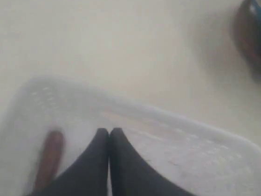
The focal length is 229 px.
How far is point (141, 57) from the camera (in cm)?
26.1
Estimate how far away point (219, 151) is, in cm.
22.3
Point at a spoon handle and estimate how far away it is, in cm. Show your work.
Pixel: (49, 157)
Opposite edges: (39, 159), (59, 165)
Size in pixels = sqrt((59 - 39)^2 + (165 - 159)^2) = 21 px
Physical size ≈ 1.9 cm
Distance from the camera = focal length * physical size / size in pixels = 229 * 1.9 / 21 = 20.7 cm
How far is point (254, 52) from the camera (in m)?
0.274
